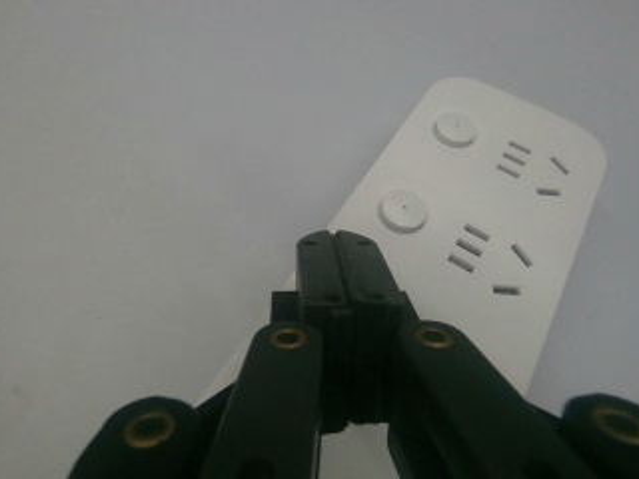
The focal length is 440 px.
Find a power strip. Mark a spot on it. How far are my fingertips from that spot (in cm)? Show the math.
Where the fingertips would meet: at (319, 264), depth ≈ 11.2 cm
Power strip: at (504, 210), depth ≈ 13.9 cm
Forward = object depth − fingertip depth = 13.9 − 11.2 = 2.7 cm
Right of the fingertips ≈ 6.2 cm
Down from the fingertips ≈ -1.6 cm
Total distance = √(forward² + right² + down²) = √(2.7² + 6.2² + (-1.6)²) = 6.9 cm
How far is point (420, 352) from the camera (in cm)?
6.3
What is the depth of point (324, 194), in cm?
17.5
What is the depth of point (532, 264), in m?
0.130
